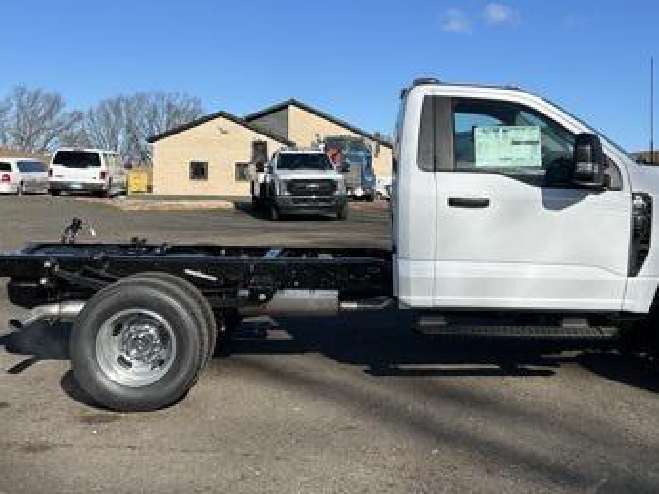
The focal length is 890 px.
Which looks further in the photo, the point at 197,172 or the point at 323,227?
the point at 197,172

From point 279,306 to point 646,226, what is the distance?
101 inches

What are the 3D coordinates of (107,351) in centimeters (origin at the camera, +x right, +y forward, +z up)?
(-143, 604, -68)

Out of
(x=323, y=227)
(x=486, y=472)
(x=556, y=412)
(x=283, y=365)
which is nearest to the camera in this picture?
(x=486, y=472)

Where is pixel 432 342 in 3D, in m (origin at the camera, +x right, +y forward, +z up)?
(0.91, 7.87, -0.84)

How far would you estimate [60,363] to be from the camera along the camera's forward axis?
7.34 m

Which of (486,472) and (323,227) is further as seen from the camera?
(323,227)

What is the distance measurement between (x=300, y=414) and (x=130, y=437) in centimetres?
104

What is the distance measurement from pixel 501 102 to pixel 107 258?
293 centimetres

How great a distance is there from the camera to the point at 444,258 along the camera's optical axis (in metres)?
5.89

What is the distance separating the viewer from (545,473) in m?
4.65

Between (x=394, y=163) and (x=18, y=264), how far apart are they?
2.75m

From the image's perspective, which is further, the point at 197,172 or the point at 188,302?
the point at 197,172

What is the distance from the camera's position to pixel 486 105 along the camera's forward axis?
5.92m

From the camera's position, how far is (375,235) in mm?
19983

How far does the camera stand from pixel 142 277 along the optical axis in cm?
617

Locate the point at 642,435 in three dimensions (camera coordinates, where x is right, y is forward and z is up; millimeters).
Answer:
(1860, 5230, -1123)

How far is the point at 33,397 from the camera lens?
634 cm

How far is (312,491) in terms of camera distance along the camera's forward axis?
452cm

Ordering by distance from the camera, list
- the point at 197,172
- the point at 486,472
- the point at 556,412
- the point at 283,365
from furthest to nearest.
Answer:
the point at 197,172 → the point at 283,365 → the point at 556,412 → the point at 486,472

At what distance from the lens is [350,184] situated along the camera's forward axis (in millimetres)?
41135

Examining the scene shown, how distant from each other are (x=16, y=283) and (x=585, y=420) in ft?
13.3

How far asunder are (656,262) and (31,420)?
4.11 meters
